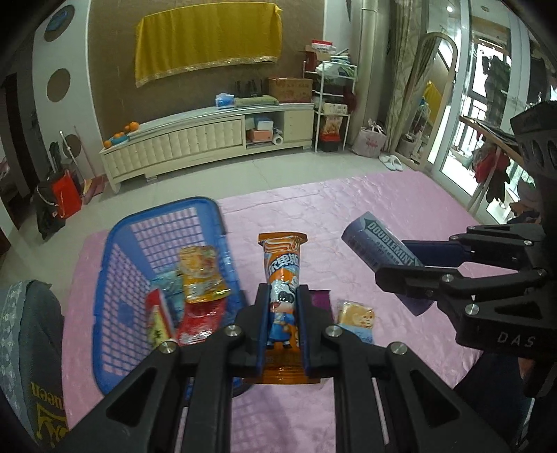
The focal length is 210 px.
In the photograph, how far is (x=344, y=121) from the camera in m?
1.572

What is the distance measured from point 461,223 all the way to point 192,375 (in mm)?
707

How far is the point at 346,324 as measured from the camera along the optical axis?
0.264m

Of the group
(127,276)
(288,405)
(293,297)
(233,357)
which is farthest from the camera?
(127,276)

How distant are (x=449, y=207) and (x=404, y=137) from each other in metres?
1.776

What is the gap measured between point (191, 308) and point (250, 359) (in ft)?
0.699

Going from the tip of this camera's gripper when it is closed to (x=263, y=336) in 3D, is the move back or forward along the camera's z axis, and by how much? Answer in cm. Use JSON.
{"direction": "back", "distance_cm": 5.2}

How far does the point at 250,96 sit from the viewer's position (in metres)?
1.441

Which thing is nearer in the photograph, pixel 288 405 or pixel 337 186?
pixel 288 405

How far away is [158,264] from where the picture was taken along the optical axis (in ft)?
1.037

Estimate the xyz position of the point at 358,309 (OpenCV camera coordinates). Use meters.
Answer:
(0.109, 0.107, 0.277)

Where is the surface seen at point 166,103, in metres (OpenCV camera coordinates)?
(-0.906, -1.025, 1.275)

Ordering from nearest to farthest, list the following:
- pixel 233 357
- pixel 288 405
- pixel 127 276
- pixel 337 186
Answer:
pixel 233 357, pixel 288 405, pixel 127 276, pixel 337 186

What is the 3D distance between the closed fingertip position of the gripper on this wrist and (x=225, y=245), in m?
0.118

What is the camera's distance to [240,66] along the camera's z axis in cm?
128.7

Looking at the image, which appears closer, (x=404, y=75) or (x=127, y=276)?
(x=127, y=276)

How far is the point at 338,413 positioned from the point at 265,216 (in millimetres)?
417

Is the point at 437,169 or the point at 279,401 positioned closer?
the point at 279,401

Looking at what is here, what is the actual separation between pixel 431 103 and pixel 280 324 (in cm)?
302.9

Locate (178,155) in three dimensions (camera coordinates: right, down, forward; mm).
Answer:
(-736, -554, 1322)

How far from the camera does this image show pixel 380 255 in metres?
0.126

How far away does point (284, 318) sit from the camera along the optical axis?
0.313 ft

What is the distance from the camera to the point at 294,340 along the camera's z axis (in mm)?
91

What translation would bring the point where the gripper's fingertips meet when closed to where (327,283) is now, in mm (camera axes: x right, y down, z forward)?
(73, 45, 207)

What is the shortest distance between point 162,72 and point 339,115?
55.56 inches

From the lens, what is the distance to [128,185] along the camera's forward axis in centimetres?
131.5

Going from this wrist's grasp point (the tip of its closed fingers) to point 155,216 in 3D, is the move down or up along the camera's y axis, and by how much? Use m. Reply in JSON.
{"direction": "up", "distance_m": 0.060}
